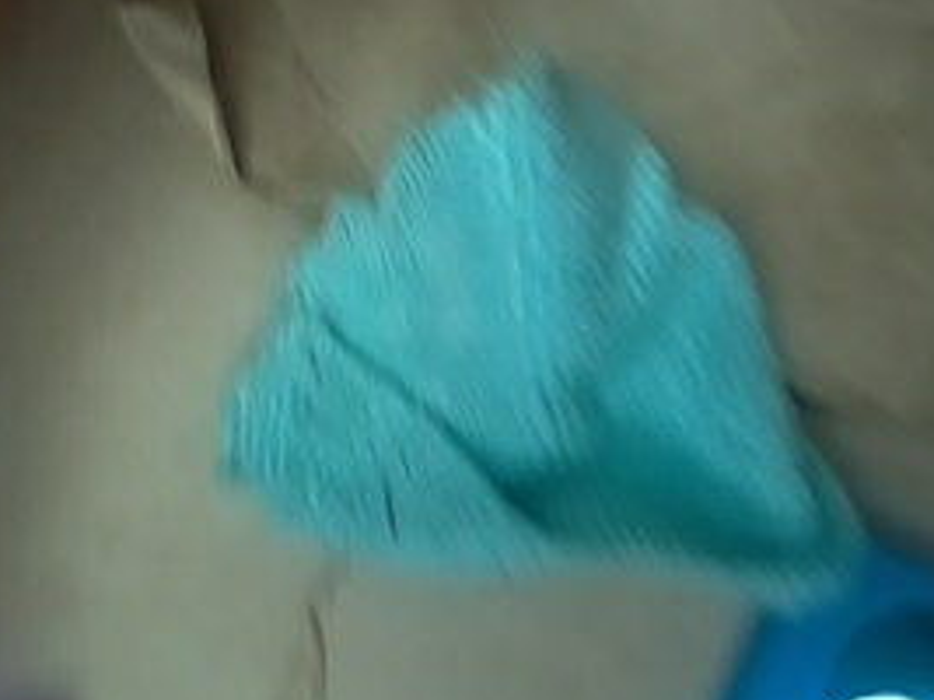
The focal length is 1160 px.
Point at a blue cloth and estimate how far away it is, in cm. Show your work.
Location: (515, 376)
Endpoints: (338, 207), (683, 569)
Apparent span = sqrt((683 - 338)^2 + (569 - 207)^2) = 500 px
Actual span ≈ 6.9 cm
Distance = focal length * actual span / apparent span = 1160 * 6.9 / 500 = 16.0 cm
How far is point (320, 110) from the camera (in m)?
0.178
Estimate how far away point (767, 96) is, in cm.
17.0
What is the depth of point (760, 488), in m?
0.151
